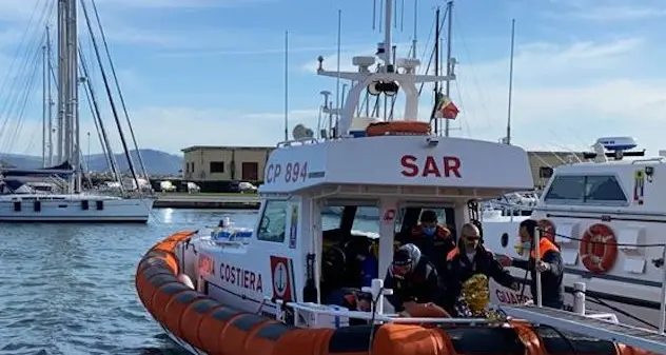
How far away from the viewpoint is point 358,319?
23.5 ft

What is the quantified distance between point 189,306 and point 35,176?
32422 millimetres

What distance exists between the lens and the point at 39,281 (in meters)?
18.7

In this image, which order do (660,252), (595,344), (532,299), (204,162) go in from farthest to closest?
(204,162) → (660,252) → (532,299) → (595,344)

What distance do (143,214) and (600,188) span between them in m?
27.9

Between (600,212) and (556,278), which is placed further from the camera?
(600,212)

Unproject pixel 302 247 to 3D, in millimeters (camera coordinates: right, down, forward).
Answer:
(-276, 638, 8273)

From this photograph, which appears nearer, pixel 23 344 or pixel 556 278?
pixel 556 278

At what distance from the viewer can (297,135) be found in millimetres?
8906

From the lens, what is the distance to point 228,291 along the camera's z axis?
10.2 m

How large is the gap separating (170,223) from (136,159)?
279 inches

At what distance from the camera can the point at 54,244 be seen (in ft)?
90.6

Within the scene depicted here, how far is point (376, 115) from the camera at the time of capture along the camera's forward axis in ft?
36.0

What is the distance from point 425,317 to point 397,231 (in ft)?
7.44

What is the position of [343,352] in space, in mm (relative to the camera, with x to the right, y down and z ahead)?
(71, 1236, 6371)

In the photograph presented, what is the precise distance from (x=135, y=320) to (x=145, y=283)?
11.6 feet

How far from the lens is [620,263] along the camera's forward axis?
11586mm

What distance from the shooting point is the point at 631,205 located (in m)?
11.8

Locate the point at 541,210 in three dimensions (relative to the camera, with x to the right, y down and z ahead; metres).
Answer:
(3.04, 0.48, 13.19)

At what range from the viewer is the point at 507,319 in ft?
22.2

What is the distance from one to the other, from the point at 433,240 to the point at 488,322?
1.91m

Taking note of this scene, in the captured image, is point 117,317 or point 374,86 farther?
point 117,317

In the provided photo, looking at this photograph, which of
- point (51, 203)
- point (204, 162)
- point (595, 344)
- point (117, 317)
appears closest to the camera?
point (595, 344)
